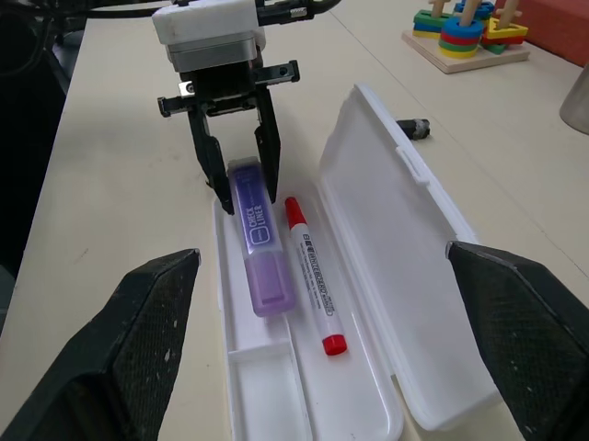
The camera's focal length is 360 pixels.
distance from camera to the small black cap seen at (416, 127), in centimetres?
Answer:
34.9 cm
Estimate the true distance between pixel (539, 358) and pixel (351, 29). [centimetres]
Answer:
58.3 cm
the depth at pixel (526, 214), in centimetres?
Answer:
29.7 cm
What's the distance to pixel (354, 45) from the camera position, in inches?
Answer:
20.2 in
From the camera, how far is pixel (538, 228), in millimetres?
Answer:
288 mm
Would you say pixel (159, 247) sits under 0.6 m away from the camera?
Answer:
yes
